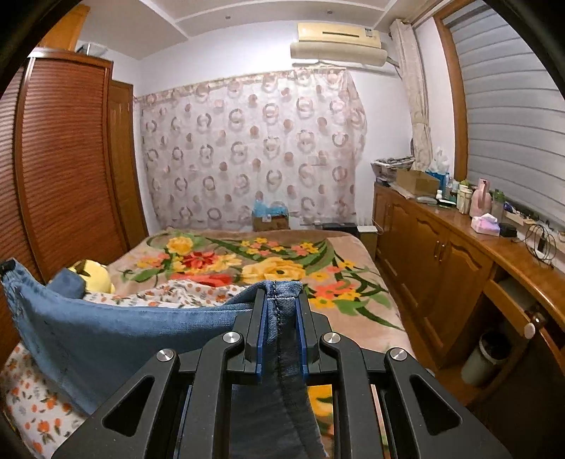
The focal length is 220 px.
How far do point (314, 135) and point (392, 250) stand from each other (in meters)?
1.177

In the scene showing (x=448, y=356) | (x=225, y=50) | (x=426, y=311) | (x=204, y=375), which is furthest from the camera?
(x=225, y=50)

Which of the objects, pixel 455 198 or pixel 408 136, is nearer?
pixel 455 198

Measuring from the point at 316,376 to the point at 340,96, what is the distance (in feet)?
7.133

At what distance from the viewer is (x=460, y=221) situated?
90.5 cm

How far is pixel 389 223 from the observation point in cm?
163.6

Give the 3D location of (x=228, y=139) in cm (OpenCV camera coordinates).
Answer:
(-44.8, -92.8, 187.6)

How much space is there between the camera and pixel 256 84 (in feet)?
5.478

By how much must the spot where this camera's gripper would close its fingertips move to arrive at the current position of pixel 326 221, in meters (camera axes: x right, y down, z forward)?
(0.460, -0.220, 1.942)

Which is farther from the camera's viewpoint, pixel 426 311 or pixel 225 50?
pixel 225 50

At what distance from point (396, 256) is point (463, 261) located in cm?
73.5

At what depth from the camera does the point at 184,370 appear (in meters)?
0.065

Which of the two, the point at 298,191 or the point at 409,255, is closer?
the point at 409,255

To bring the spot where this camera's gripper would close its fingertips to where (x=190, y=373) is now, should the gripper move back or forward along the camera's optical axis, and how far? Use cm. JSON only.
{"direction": "back", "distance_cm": 6.5}

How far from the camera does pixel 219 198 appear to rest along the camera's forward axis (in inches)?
81.62

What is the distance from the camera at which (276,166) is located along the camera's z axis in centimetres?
194.8

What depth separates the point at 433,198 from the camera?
1299 mm

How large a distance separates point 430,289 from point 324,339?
131.4cm

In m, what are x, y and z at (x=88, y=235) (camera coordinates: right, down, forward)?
(-1.048, -0.030, 0.921)

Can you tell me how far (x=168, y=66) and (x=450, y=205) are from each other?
278.2 cm

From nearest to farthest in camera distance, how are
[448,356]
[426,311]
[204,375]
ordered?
[204,375] → [448,356] → [426,311]

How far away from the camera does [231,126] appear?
1.831 m

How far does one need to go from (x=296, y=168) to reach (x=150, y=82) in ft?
5.957

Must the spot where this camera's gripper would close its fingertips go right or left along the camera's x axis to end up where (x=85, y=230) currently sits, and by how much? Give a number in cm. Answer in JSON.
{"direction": "left", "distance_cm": 105.2}

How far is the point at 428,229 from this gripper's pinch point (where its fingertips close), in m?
1.322

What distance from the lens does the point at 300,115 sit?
69.74 inches

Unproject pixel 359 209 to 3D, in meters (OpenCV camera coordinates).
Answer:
(0.780, -0.292, 2.017)
